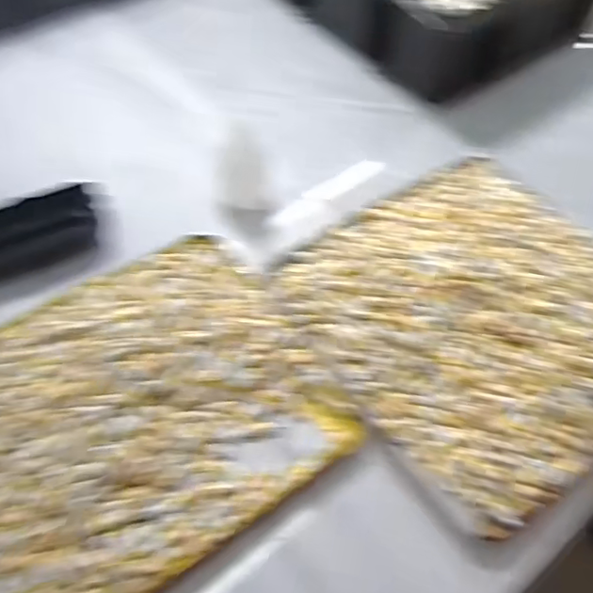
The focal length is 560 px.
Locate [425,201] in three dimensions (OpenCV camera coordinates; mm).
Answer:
(105, -76, 449)

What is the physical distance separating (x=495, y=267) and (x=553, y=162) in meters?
0.217

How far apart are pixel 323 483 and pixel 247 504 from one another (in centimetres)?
4.6

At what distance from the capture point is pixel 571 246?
41.5cm

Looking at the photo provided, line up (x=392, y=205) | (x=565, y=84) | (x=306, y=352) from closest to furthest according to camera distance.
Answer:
(x=306, y=352)
(x=392, y=205)
(x=565, y=84)

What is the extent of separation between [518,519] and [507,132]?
38.1cm

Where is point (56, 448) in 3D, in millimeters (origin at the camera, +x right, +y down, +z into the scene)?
(-135, 87, 328)

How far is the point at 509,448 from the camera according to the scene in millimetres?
331

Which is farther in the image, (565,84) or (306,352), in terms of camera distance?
(565,84)

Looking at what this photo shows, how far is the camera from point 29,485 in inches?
12.34

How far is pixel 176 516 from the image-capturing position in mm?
320

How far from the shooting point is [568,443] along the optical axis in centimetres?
34.1

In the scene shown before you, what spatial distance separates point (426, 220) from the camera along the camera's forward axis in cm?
43.2

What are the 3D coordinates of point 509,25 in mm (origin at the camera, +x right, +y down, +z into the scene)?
(202, -255, 525)

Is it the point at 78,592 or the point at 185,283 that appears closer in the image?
the point at 78,592

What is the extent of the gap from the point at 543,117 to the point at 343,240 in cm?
28.4

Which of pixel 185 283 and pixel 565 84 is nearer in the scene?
pixel 185 283

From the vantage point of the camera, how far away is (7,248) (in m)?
0.424

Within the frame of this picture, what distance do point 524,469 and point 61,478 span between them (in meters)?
0.265

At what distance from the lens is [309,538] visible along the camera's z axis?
12.65 inches

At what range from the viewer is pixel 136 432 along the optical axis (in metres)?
0.336

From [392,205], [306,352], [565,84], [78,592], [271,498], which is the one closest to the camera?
[78,592]

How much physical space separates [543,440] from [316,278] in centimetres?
18.2
